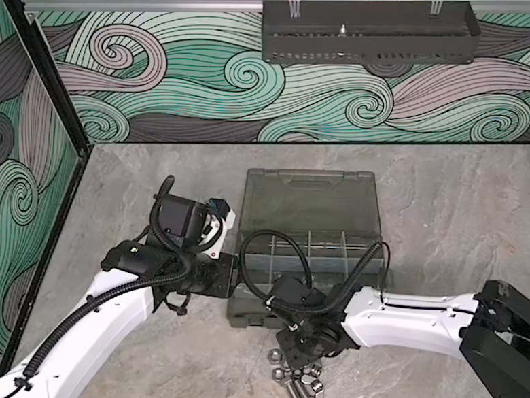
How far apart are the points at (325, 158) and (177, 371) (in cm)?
59.3
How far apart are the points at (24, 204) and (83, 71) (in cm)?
32.1
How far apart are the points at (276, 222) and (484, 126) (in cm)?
58.9
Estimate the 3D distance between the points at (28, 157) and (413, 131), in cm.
88.8
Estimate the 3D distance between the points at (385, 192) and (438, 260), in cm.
20.1
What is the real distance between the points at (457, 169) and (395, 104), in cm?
21.7
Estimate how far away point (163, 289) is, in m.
0.585
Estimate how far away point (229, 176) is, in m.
1.173
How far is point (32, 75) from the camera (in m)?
1.061
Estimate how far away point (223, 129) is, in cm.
123.4
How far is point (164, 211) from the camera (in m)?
0.645
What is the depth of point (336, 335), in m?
0.652
